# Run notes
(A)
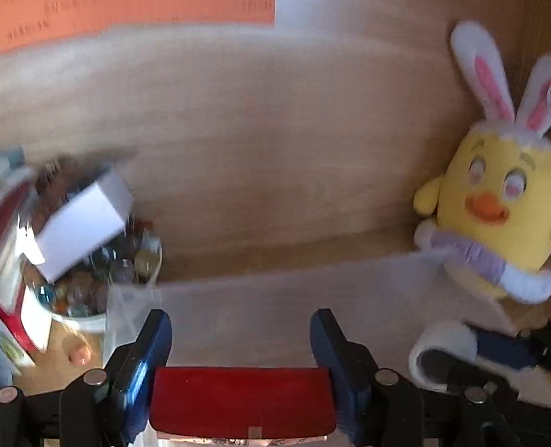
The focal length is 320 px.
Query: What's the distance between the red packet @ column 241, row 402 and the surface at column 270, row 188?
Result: 8.7 inches or so.
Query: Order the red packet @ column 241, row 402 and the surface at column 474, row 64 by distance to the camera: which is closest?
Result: The closer one is the red packet @ column 241, row 402.
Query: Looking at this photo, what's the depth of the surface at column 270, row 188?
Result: Approximately 11.1 inches.
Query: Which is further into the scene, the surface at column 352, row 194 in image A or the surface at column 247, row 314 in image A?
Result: My answer is the surface at column 352, row 194 in image A.
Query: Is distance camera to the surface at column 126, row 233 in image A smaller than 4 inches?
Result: no
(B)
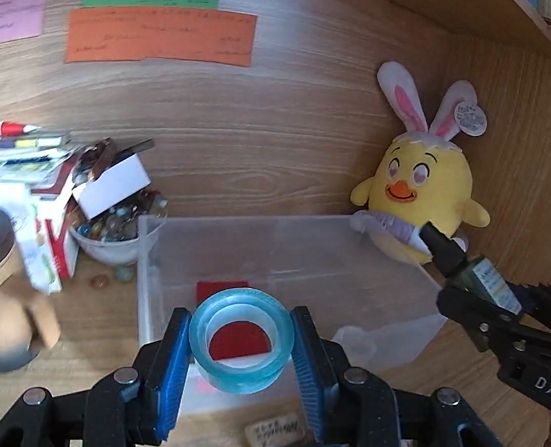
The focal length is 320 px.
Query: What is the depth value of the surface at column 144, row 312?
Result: Roughly 6.8 inches from the viewpoint.
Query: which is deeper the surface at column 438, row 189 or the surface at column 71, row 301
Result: The surface at column 438, row 189 is further away.
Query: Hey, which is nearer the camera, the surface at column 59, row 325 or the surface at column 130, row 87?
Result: I'd say the surface at column 59, row 325.
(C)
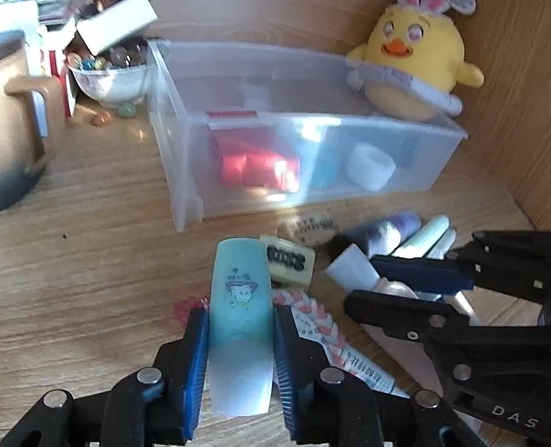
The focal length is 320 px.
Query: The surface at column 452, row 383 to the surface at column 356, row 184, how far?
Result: 6.7 inches
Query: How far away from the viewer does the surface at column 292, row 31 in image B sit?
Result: Maybe 12.6 inches.
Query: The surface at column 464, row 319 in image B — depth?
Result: Approximately 6.0 inches.
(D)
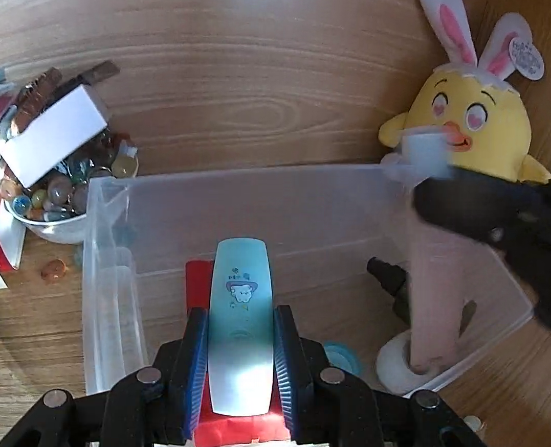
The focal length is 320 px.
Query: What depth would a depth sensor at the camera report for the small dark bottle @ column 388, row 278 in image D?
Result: Close to 8.7 inches.
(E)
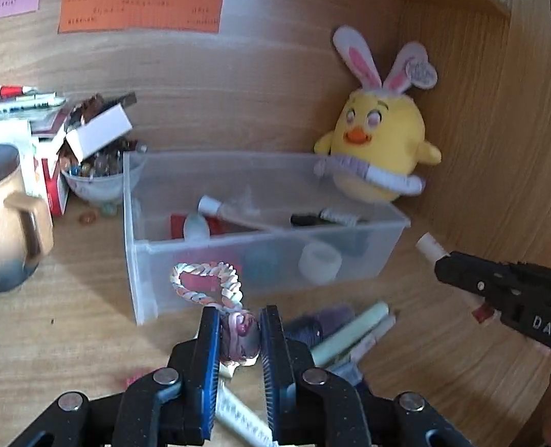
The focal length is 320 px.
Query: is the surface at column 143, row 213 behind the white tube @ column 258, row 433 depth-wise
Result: yes
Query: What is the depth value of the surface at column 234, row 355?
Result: Somewhere near 4.3 inches.
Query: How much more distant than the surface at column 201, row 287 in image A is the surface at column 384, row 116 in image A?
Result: I'd say 4.0 inches.
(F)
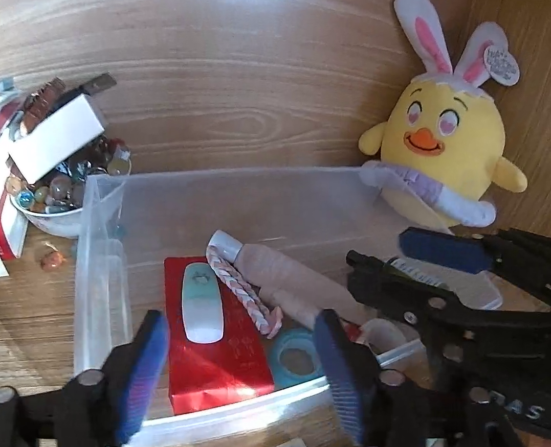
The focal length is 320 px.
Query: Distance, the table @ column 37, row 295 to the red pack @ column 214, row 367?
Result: 5.9 inches
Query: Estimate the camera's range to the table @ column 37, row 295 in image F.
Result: Approximately 7.1 inches.
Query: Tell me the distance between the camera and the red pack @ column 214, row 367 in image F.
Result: Roughly 5.9 inches from the viewpoint.
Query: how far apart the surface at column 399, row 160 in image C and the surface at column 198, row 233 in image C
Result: Best guess: 6.4 inches.
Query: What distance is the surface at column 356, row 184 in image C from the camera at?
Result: The surface at column 356, row 184 in image C sits about 9.3 inches away.
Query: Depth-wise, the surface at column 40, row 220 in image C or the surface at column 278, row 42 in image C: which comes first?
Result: The surface at column 40, row 220 in image C is closer to the camera.
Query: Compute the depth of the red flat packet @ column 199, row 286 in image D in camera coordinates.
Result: Estimated at 7.8 inches.
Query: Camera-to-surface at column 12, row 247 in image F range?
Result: Close to 7.0 inches.
